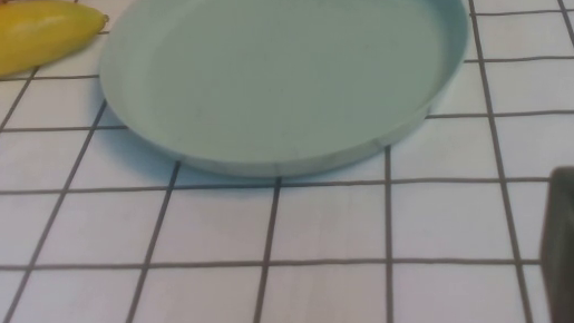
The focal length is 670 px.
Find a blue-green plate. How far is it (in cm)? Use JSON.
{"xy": [283, 50], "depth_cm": 37.4}
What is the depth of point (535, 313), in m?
0.24
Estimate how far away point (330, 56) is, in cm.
36.6
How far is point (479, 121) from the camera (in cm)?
32.1
